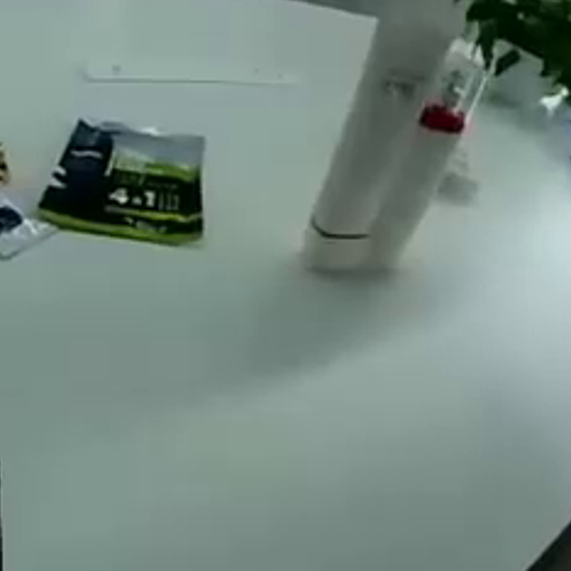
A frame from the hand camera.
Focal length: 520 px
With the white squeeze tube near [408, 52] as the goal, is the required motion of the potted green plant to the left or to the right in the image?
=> left
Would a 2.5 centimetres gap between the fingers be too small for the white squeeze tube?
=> Yep
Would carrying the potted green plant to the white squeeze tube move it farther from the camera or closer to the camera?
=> closer
